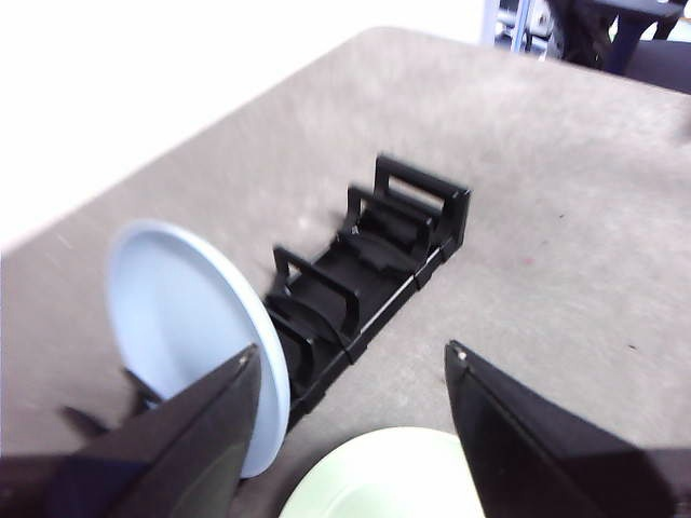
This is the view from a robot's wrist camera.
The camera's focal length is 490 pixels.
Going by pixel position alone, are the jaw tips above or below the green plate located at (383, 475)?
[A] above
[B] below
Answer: [A]
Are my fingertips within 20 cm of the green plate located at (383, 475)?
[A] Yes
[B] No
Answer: [B]
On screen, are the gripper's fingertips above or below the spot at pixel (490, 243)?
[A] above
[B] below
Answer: [B]
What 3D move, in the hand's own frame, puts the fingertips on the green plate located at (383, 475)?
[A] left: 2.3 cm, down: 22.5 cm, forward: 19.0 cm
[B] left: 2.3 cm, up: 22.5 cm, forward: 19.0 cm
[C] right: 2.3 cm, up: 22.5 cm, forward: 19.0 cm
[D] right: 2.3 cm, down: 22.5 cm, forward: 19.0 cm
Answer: [D]
